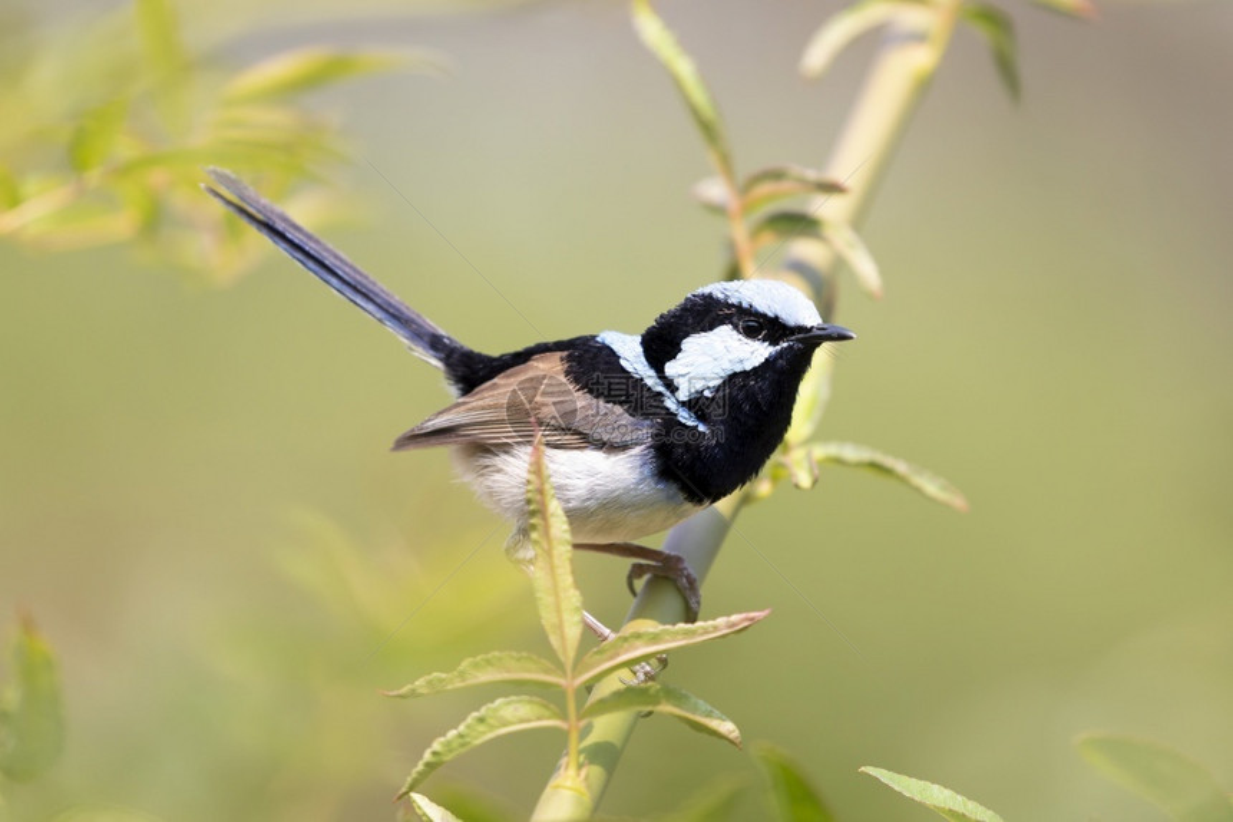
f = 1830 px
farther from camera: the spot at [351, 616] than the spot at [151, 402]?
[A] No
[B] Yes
A

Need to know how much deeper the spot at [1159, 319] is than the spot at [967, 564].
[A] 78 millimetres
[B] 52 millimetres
A

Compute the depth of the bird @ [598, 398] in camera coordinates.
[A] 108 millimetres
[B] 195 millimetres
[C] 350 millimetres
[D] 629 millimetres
C

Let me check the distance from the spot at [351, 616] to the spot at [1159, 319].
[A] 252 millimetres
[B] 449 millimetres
A

